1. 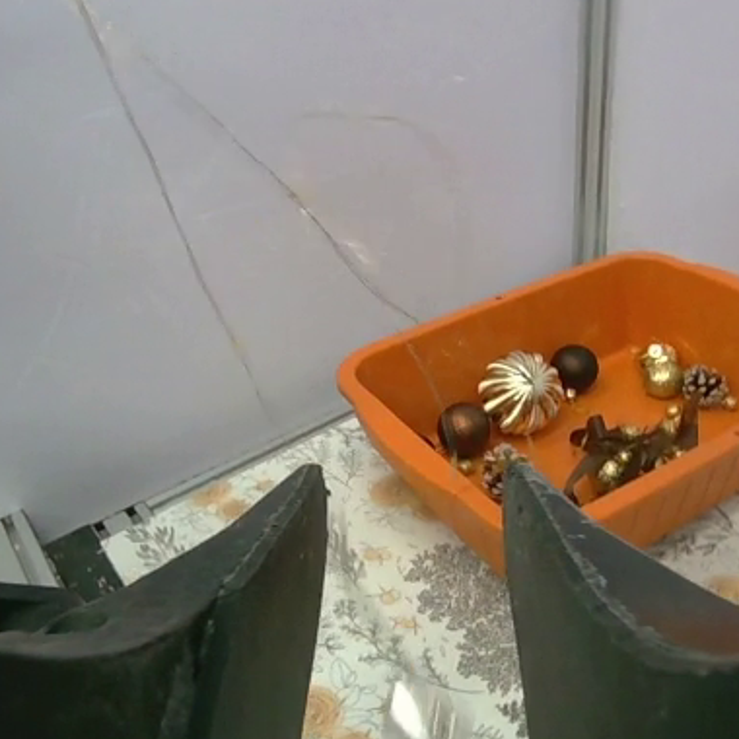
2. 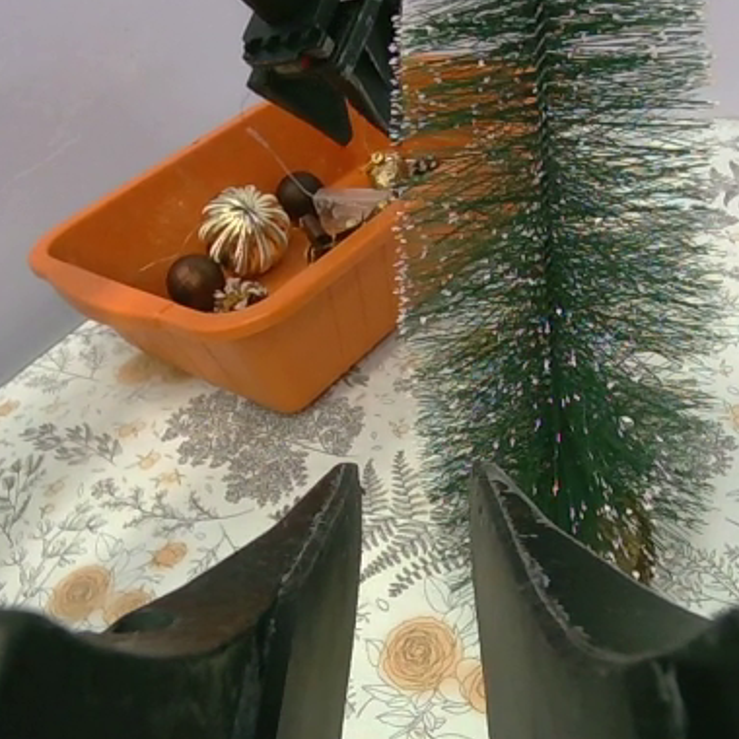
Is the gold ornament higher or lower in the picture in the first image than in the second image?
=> lower
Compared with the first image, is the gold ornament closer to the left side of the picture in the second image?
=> yes
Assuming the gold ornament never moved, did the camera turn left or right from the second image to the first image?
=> left
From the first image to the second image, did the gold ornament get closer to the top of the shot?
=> yes
